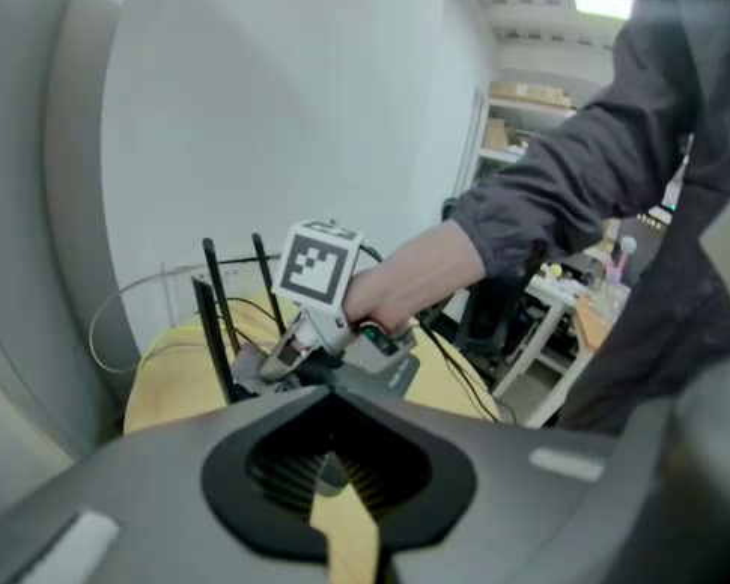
Which is farther out, the spot at pixel (425, 438) or the spot at pixel (399, 206)? -> spot at pixel (399, 206)
What is the true 3D distance from the spot at pixel (399, 206) to the spot at pixel (470, 252) (centimeters)? -> 71.8
For the spot at pixel (304, 196) and the spot at pixel (470, 252), how much farther from the camera is the first (centimeters)? -> 33.2
If you stretched a string from the spot at pixel (152, 124) straight to the spot at pixel (297, 106), how long would it be (centimeters)? -> 29.8
